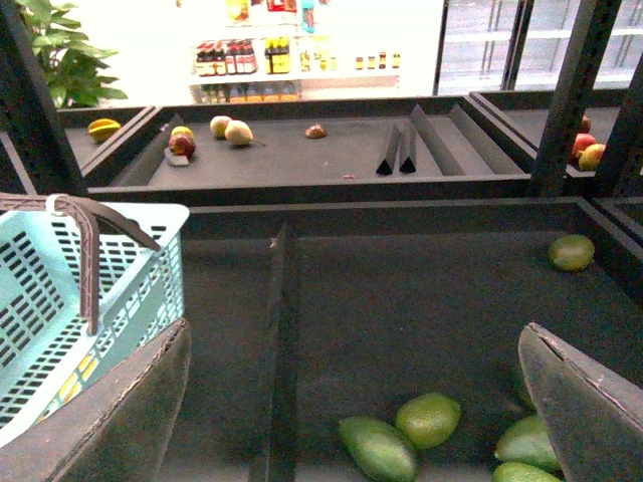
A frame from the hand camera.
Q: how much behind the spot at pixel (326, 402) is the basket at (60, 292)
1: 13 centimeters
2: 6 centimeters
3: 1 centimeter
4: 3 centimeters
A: 1
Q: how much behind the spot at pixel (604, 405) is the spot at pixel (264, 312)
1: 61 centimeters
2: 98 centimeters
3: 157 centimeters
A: 1
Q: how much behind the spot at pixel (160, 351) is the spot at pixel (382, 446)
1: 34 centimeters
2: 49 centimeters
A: 1
